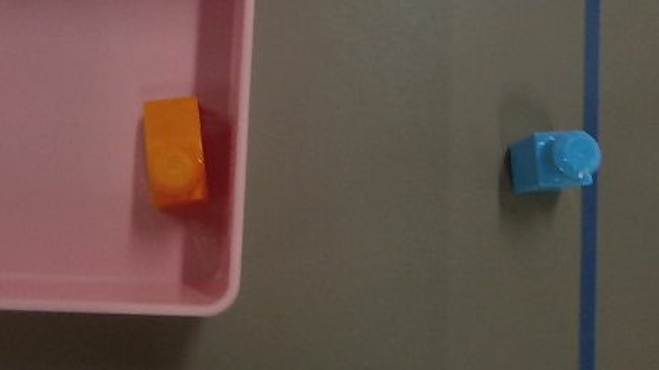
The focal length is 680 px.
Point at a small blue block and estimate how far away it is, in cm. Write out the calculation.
Pixel: (546, 160)
Edges: (512, 164), (601, 157)
Size in pixels = sqrt((601 - 512)**2 + (164 - 157)**2) = 89 px
Physical size ~ 5.3 cm
Distance from the camera = focal length * physical size / size in pixels = 680 * 5.3 / 89 = 40.5 cm
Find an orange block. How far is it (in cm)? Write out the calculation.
Pixel: (173, 119)
Edges: (147, 155), (202, 150)
Size in pixels = sqrt((202 - 147)**2 + (155 - 150)**2) = 55 px
Physical size ~ 3.0 cm
Distance from the camera = focal length * physical size / size in pixels = 680 * 3.0 / 55 = 37.1 cm
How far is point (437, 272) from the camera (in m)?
0.409
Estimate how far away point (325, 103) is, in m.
0.421
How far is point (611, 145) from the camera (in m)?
0.430
